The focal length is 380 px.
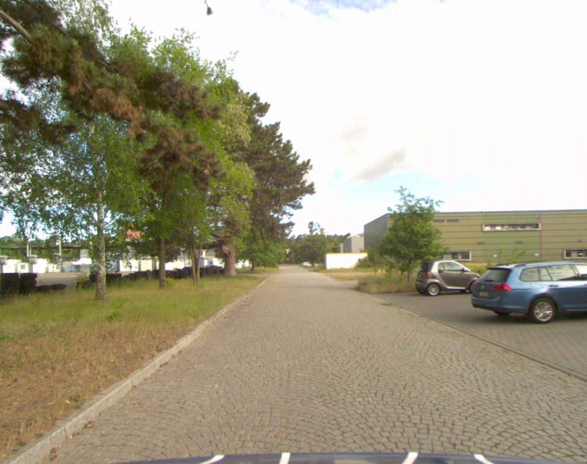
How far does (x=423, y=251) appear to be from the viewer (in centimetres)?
1965

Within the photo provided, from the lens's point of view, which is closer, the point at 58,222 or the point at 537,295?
the point at 537,295

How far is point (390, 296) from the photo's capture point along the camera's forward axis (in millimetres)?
17809

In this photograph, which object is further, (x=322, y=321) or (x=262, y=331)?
(x=322, y=321)

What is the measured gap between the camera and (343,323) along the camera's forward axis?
33.0 feet

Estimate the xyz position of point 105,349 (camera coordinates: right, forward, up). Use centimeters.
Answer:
(-331, 641, -207)

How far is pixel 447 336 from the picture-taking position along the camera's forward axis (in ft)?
28.1

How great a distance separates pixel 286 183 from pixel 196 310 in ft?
49.2

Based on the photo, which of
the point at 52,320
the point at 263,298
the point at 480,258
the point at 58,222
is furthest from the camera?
the point at 480,258

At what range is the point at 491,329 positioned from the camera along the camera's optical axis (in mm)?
9178

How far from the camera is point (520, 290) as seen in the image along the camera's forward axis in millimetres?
8987

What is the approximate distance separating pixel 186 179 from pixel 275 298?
10487 mm

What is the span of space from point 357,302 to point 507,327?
6896mm

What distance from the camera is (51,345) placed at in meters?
6.36

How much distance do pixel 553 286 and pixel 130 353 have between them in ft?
31.0

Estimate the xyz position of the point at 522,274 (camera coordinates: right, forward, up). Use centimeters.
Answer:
(561, 923, -107)

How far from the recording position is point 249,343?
25.5ft

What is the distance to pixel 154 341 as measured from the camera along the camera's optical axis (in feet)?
23.4

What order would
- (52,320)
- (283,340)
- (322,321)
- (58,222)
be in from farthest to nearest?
1. (58,222)
2. (322,321)
3. (52,320)
4. (283,340)

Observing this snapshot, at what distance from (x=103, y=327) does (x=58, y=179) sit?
7188 millimetres

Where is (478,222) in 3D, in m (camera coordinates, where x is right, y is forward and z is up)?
(35.06, 72.25, 1.49)

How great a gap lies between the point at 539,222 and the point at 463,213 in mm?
14479

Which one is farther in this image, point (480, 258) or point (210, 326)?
point (480, 258)
